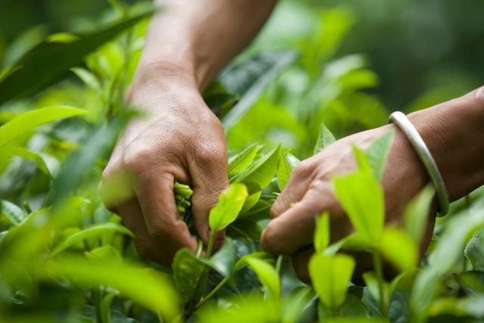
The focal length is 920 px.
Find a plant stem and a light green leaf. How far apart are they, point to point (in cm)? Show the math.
Plant stem: pixel (380, 283), depth ≈ 48.6 cm
Light green leaf: pixel (90, 235), depth ≈ 56.5 cm
Offset across the image ≈ 16.7 cm
Depth offset = 56.5 - 48.6 = 7.9 cm
Straight-line distance = sqrt(offset across the image^2 + depth offset^2) = sqrt(16.7^2 + 7.9^2) = 18.5 cm
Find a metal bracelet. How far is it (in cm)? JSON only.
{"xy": [424, 159], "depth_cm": 55.7}
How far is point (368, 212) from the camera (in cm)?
47.2
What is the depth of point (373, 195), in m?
0.471
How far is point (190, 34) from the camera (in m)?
0.762
